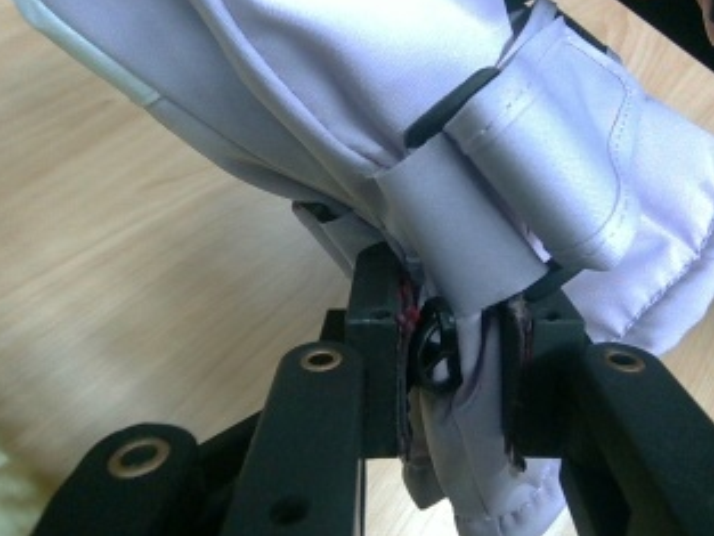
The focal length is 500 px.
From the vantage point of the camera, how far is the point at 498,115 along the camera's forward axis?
0.07m

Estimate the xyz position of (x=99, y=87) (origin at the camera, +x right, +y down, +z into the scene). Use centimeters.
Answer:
(-14.8, -10.4, 29.4)

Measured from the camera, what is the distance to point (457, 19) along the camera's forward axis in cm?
7.3

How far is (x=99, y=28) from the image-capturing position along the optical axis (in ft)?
0.27

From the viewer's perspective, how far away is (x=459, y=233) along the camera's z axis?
0.08m

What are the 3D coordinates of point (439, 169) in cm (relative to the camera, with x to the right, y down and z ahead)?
(1.3, -1.5, 7.7)

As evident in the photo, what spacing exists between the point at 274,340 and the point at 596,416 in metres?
0.20

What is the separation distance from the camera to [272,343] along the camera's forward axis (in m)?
0.25

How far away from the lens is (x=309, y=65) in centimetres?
7.3

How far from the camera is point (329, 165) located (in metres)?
0.08

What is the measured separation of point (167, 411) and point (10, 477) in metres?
0.06

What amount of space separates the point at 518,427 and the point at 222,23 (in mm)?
78

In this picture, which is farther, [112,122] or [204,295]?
[112,122]

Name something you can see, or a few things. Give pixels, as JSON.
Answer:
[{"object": "small black ring", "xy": [436, 345]}]

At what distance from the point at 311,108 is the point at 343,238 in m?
0.04

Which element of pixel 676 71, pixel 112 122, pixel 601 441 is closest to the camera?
pixel 601 441

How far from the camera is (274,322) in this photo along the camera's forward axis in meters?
0.25
